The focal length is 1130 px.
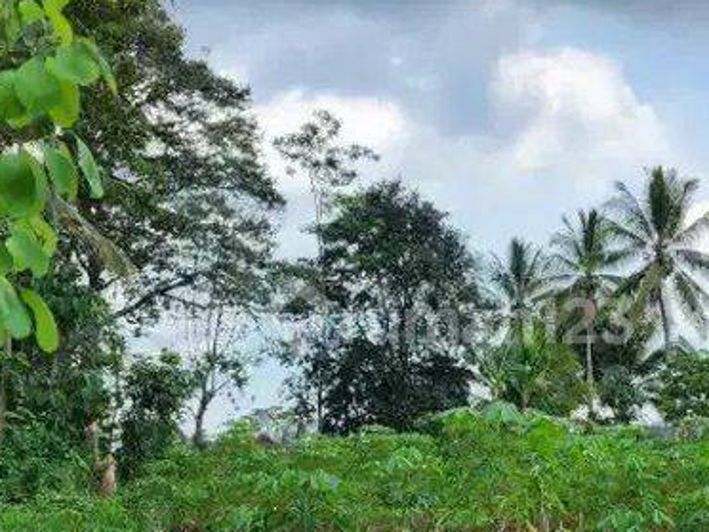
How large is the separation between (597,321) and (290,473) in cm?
2800

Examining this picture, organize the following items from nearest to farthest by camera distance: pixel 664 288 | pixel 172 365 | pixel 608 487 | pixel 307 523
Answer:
1. pixel 307 523
2. pixel 608 487
3. pixel 172 365
4. pixel 664 288

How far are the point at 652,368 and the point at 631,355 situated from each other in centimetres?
70

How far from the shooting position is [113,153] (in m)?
18.4

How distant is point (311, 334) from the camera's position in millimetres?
25302

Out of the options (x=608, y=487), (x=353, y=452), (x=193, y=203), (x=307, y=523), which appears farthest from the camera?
(x=193, y=203)

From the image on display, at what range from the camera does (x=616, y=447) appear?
7493 millimetres

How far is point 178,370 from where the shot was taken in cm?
1665

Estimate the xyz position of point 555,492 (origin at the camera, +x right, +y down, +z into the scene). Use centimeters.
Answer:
(93, 105, 516)

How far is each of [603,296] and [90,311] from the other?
20252 mm

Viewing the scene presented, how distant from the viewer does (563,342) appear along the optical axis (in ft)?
94.3

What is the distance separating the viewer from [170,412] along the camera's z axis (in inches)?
652

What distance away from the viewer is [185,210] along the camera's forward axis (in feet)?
67.7

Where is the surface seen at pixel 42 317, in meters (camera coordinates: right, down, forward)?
(-0.49, 0.08, 1.82)

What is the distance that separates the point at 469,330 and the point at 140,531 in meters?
20.5

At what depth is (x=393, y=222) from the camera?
2517 centimetres

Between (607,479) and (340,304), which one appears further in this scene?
(340,304)

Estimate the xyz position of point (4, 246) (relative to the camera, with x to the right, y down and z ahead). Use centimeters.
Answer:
(-52, -3, 176)

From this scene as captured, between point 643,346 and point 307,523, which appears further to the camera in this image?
point 643,346

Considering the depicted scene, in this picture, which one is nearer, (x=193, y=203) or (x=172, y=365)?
(x=172, y=365)

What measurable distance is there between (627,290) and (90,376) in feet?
66.0

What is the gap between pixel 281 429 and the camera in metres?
19.3

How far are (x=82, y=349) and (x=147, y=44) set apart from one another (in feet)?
20.4
